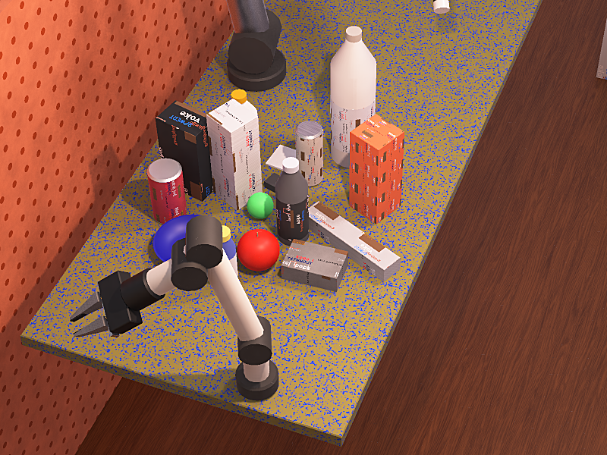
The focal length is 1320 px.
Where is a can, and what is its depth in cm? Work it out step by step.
Pixel: (166, 189)
Endpoints: (162, 158), (171, 218)
Span in the image = √((171 − 162)² + (218 − 158)²) = 61 px
True span ≈ 11.9 cm
Depth = focal length × true span / span in the image = 1320 × 11.9 / 61 = 257.5 cm
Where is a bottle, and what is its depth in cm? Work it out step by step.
Pixel: (291, 203)
Endpoints: (275, 201), (307, 200)
Span in the image = √((307 − 275)² + (201 − 200)²) = 32 px
True span ≈ 5.9 cm
Depth = focal length × true span / span in the image = 1320 × 5.9 / 32 = 243.4 cm
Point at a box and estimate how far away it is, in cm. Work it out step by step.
Pixel: (375, 168)
Endpoints: (375, 223), (377, 114)
Span in the image = √((377 − 375)² + (223 − 114)²) = 109 px
True span ≈ 21.5 cm
Depth = focal length × true span / span in the image = 1320 × 21.5 / 109 = 260.4 cm
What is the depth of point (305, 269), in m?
2.417
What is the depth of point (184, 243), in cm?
202.9
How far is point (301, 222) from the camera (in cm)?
247.1
